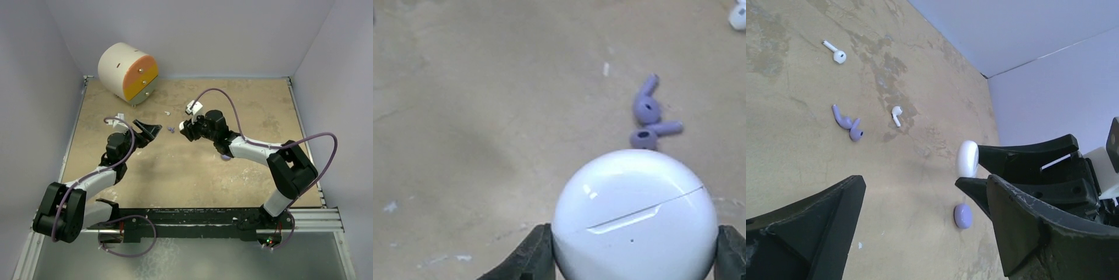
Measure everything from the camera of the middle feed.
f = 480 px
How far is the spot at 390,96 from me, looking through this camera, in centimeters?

32.3

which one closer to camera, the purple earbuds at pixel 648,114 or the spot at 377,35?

purple earbuds at pixel 648,114

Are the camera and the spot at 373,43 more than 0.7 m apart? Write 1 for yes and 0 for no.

0

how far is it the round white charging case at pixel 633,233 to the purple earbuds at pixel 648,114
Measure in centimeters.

15.9

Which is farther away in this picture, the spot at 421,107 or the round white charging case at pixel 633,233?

spot at 421,107

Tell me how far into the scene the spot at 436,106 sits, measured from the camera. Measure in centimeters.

31.5

